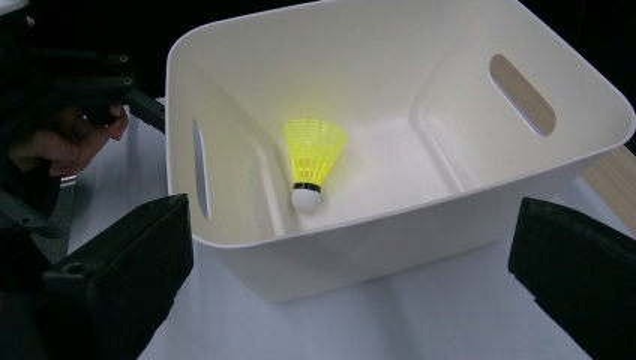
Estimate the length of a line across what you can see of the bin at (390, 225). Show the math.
True size ~ 26.2 cm
Edge pixels: (168, 181), (603, 78)
Apparent size = sqrt((603 - 168)**2 + (181 - 78)**2) = 447 px
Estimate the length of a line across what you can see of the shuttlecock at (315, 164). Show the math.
True size ~ 8.5 cm
Edge pixels: (315, 120), (315, 207)
Apparent size = 207 - 120 = 87 px
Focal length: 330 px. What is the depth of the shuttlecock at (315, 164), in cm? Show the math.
Depth = focal length * true size / apparent size = 330 * 8.5 / 87 = 32.2 cm
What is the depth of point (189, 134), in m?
0.22
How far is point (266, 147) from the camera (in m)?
0.35
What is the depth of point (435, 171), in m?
0.33
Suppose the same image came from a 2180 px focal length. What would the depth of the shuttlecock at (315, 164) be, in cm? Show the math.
Depth = focal length * true size / apparent size = 2180 * 8.5 / 87 = 213.0 cm
